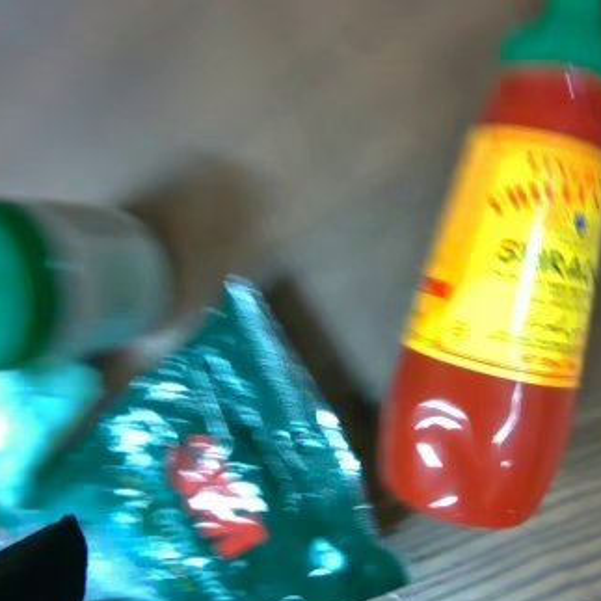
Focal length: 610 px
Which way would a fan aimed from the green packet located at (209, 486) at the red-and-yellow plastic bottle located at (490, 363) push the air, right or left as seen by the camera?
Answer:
right
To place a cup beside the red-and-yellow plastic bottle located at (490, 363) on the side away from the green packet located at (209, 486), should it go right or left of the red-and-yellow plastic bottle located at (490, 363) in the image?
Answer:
right
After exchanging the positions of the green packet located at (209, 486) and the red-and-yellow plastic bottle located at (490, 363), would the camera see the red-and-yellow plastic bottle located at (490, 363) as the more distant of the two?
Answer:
yes
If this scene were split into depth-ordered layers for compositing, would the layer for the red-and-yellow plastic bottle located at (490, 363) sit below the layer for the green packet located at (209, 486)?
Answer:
no
